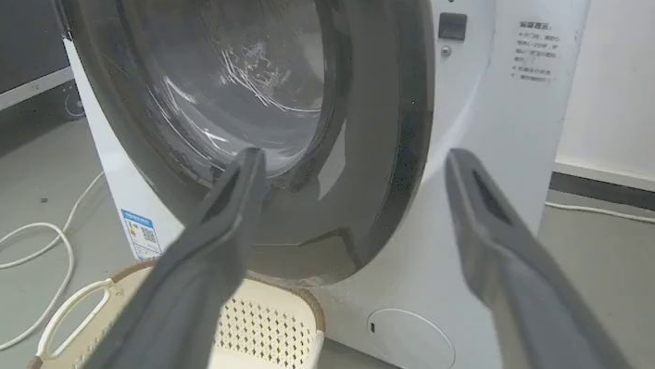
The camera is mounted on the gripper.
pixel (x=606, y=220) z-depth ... 33.9 inches
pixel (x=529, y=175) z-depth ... 15.0 inches
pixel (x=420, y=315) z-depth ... 21.4 inches
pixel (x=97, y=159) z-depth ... 46.1 inches
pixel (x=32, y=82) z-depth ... 46.3 inches
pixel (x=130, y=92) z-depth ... 21.1 inches
